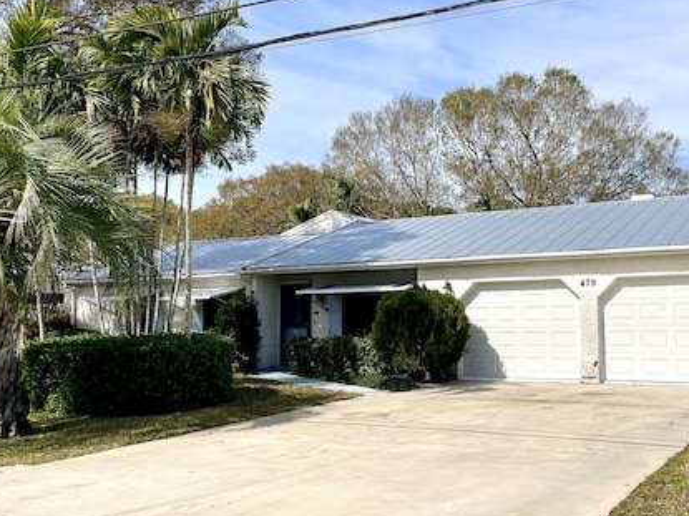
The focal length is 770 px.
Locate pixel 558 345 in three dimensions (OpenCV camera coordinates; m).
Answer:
(4.62, 1.90, 16.25)

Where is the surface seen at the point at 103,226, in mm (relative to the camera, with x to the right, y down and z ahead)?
(-3154, -413, 10356)

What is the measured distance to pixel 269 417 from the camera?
12085 mm

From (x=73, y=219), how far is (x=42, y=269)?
0.76 meters

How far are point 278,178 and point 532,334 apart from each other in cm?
3321

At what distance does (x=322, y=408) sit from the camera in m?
12.9

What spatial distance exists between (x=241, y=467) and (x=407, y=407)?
5.02 m

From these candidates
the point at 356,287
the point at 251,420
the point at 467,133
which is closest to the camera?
the point at 251,420

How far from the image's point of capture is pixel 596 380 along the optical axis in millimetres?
15595

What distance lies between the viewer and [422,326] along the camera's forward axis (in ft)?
52.7

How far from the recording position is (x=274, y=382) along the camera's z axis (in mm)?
16974

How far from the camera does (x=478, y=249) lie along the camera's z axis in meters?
17.5

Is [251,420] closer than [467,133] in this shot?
Yes

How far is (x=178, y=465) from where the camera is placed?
8492 millimetres

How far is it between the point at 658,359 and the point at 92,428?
10.7 m

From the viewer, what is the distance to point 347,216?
28.8 meters

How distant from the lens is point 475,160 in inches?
1442

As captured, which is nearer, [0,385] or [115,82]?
[0,385]

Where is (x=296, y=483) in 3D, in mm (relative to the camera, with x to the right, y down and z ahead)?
(-451, 2137, 7286)

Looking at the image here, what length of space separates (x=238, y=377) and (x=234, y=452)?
9.35 m

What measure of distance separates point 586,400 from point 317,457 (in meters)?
6.20

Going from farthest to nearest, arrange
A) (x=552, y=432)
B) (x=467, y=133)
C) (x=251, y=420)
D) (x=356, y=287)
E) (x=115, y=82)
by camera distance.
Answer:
(x=467, y=133) → (x=356, y=287) → (x=115, y=82) → (x=251, y=420) → (x=552, y=432)

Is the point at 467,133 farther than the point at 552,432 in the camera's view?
Yes
